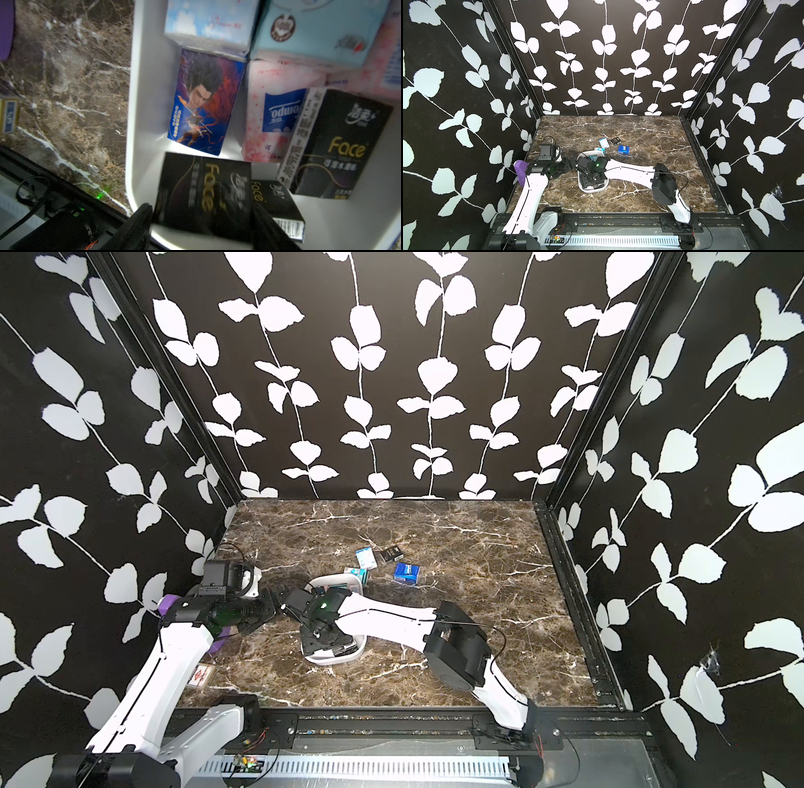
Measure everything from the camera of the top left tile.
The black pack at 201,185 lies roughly 2.4 cm from the fingertips.
